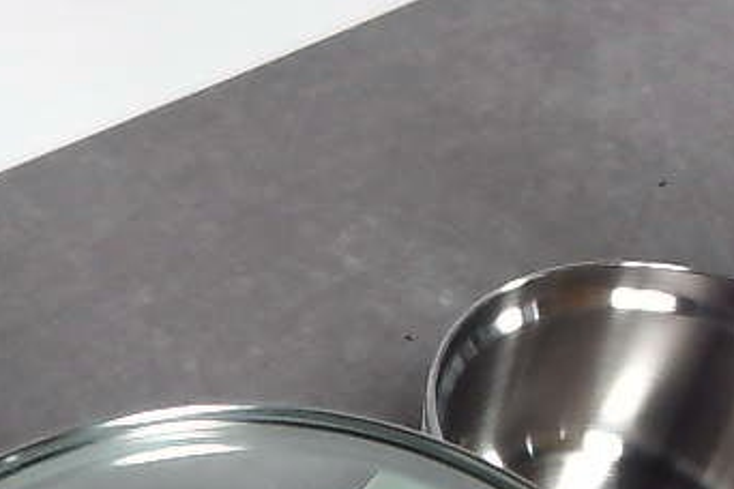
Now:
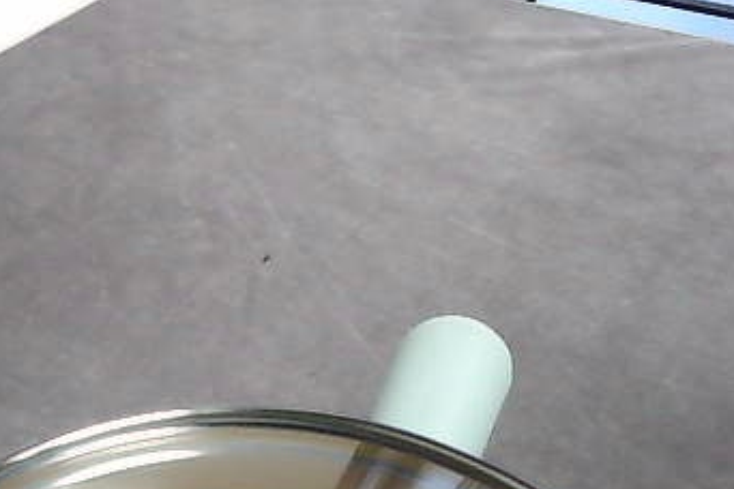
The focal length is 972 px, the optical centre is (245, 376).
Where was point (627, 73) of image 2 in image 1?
out of view
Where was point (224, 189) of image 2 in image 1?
[635, 124]
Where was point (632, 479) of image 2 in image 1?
out of view
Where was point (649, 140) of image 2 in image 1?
out of view
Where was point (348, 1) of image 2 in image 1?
out of view
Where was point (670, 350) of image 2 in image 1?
out of view
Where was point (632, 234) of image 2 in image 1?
out of view
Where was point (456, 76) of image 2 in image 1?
out of view
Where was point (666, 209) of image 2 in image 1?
out of view
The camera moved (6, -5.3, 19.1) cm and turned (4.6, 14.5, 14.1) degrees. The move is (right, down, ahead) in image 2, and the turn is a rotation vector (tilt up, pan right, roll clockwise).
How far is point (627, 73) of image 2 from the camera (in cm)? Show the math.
Match in image 1: out of view, so can't triangulate
Depth by eye: about 63.0 cm
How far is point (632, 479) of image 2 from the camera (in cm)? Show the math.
Match in image 1: out of view, so can't triangulate
Depth by eye: about 38.3 cm
